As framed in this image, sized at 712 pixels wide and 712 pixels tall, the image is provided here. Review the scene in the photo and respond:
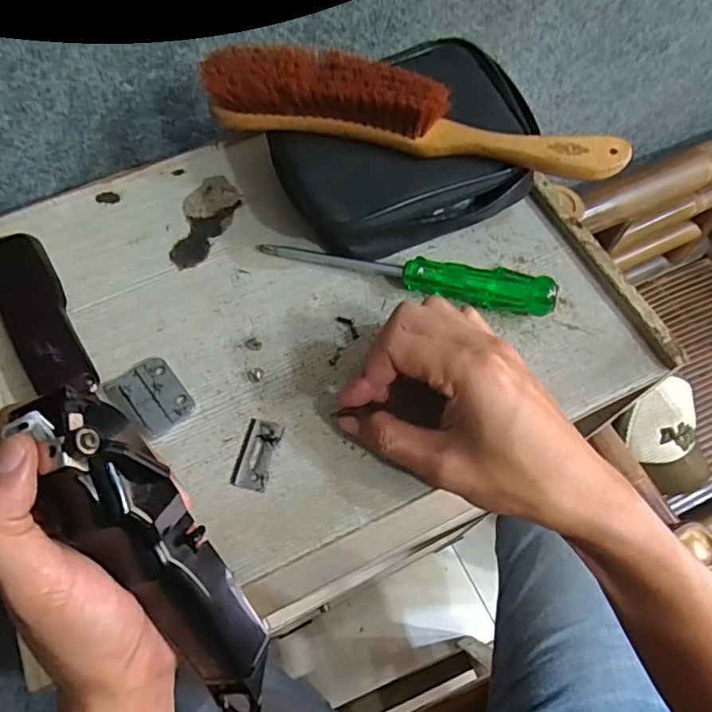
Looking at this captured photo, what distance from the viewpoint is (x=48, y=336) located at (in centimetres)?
33.7

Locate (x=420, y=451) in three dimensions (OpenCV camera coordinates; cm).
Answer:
(3.3, 4.9, 28.4)

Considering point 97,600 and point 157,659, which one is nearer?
point 97,600

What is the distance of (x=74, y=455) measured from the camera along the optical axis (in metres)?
0.211

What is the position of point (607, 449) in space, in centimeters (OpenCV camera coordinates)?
(35.4, 13.2, 78.0)

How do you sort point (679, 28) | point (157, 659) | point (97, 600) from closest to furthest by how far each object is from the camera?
point (97, 600) → point (157, 659) → point (679, 28)

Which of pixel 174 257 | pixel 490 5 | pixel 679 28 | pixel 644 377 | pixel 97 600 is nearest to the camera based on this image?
pixel 97 600

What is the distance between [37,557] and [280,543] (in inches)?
4.96

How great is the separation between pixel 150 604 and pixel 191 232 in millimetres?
246

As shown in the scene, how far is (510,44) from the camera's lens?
0.526m

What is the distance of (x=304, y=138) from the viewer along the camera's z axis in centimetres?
36.2

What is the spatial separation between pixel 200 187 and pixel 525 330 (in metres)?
0.252

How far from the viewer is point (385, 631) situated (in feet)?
3.555

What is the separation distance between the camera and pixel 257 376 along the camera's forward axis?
34.4cm

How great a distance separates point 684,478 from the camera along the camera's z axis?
0.856 m

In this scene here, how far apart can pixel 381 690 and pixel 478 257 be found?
0.848 metres

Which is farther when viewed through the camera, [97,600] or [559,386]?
[559,386]

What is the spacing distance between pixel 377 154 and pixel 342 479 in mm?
203

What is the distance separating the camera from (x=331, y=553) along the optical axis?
558 mm

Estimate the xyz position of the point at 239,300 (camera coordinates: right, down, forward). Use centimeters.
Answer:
(-7.8, -3.7, 36.8)

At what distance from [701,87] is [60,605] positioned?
0.896 m

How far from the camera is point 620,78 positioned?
2.108 ft
